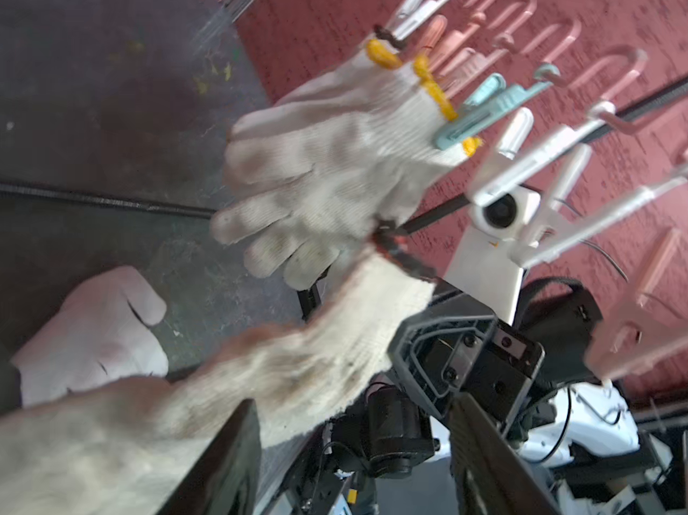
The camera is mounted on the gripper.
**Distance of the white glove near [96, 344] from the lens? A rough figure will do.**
31cm

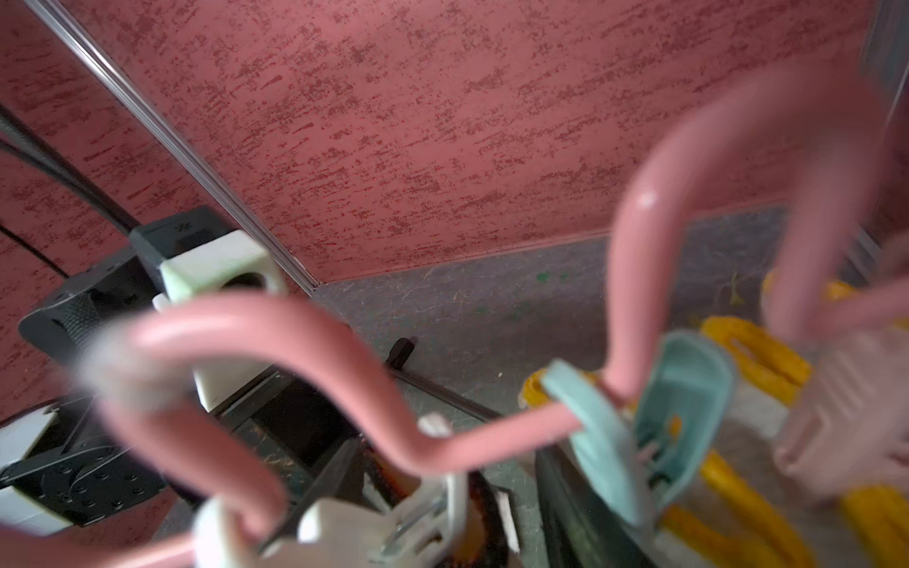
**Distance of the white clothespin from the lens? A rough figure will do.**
7cm

